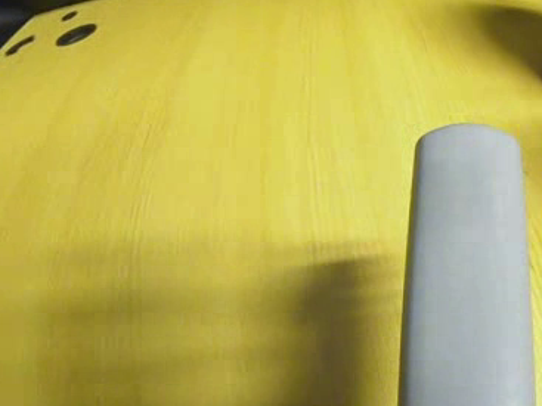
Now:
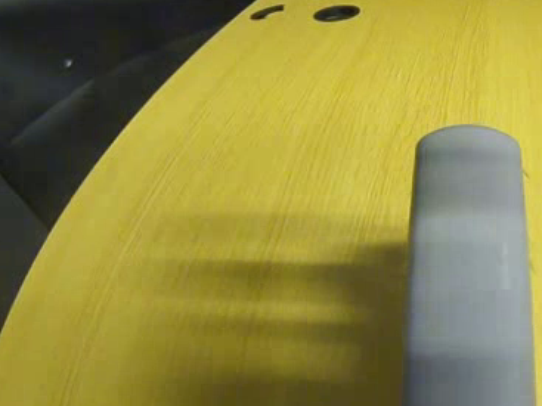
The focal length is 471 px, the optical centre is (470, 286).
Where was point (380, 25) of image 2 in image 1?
[121, 37]
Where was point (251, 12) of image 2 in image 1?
[7, 48]
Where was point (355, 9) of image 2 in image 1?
[93, 27]
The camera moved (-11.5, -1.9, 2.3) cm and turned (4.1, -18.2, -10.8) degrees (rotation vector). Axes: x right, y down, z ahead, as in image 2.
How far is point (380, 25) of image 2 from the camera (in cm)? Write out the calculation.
Same point in image 1: (121, 37)
Lens distortion: too large to triangulate
Estimated depth ≈ 42.8 cm
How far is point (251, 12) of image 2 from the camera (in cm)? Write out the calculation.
Same point in image 1: (7, 48)
Lens distortion: too large to triangulate
Estimated depth ≈ 46.1 cm
